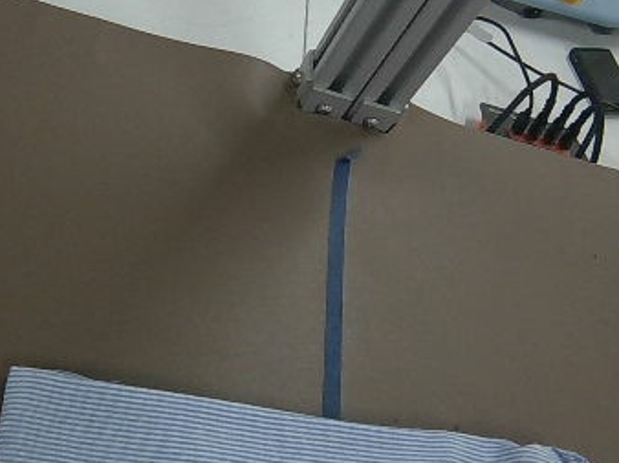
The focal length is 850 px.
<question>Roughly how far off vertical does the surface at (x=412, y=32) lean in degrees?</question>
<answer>2°</answer>
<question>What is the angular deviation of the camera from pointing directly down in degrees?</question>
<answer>36°</answer>
